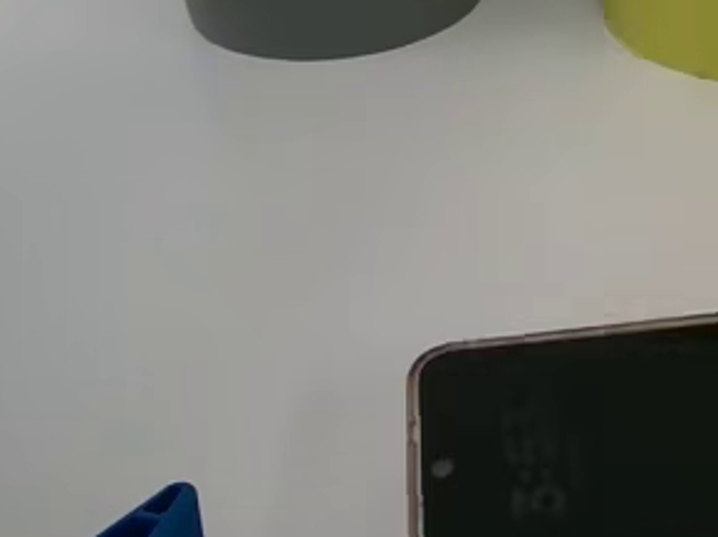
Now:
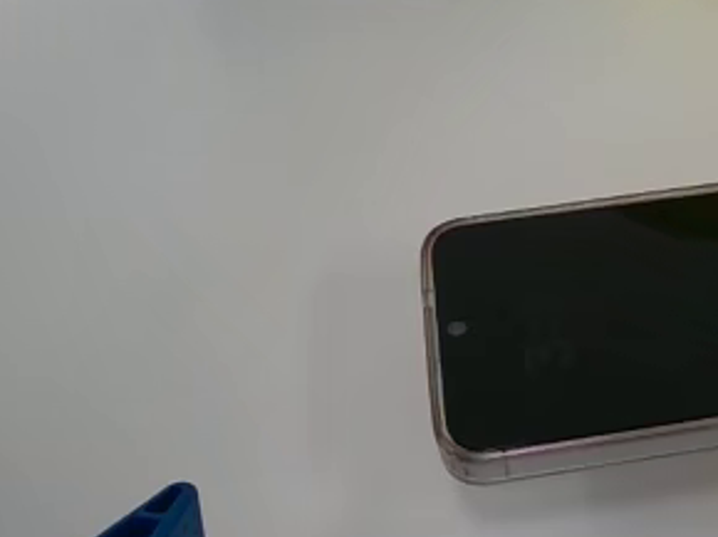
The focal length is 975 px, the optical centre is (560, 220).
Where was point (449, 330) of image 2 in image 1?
[433, 470]
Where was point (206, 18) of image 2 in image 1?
[205, 103]
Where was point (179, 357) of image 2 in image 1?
[153, 475]
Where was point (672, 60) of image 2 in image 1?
[675, 165]
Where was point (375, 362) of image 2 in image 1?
[357, 488]
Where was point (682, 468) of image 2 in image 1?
out of view
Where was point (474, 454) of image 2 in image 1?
out of view
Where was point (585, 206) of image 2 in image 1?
[581, 334]
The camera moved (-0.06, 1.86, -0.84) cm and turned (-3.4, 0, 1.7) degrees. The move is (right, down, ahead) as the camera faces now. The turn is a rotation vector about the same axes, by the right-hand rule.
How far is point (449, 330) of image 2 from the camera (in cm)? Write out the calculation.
Same point in image 1: (433, 470)
Lens distortion: small
Corrected for the turn = (433, 470) rotated by (3.4, 0, -1.7) degrees = (441, 413)
Disparity in y = 413 − 330 = 83 px
Pixels from centre = 413 − 220 = 193 px
Depth = (focal length × move down − pixels from centre × move ahead) / disparity = (975 × 1.86 − 193 × (-0.84)) / 83 = (1813.5 − (-162.12)) / 83 = 1975.62 / 83 = 23.8 cm
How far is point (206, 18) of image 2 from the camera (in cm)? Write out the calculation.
Same point in image 1: (205, 103)
Lens distortion: small
Corrected for the turn = (205, 103) rotated by (3.4, 0, -1.7) degrees = (198, 55)
Disparity in y = 55 − 18 = 37 px
Pixels from centre = 55 − 220 = -165 px
Depth = (focal length × move down − pixels from centre × move ahead) / disparity = (975 × 1.86 − (-165) × (-0.84)) / 37 = (1813.5 − 138.6) / 37 = 1674.9 / 37 = 45.3 cm
